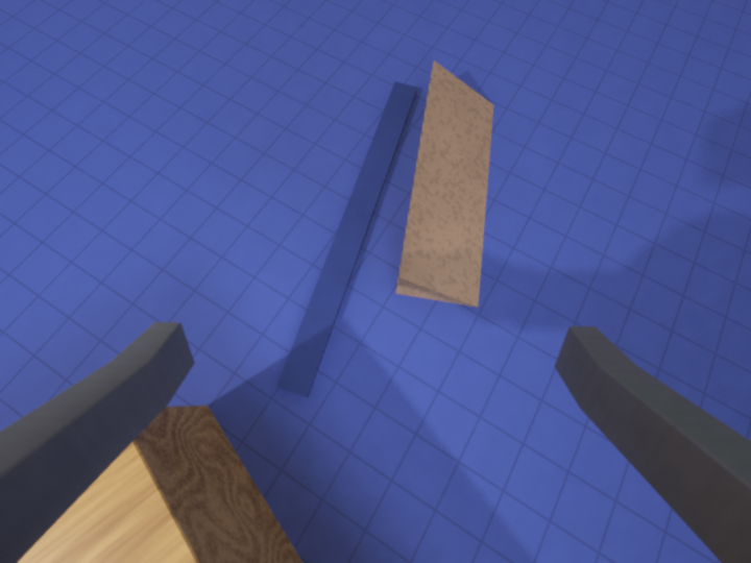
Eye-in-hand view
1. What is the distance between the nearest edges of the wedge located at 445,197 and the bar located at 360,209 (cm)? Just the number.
0.8
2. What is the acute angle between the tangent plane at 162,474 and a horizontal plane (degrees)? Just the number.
90
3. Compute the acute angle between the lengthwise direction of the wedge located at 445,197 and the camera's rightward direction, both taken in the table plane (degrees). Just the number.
80
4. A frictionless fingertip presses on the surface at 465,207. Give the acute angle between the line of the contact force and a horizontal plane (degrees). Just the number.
60
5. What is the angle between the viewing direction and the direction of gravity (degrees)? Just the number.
19
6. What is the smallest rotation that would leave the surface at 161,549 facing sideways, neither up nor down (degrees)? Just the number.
90
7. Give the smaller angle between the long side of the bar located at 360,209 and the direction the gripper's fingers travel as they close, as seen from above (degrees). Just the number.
73
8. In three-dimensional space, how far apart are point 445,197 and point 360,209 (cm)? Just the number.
5.0
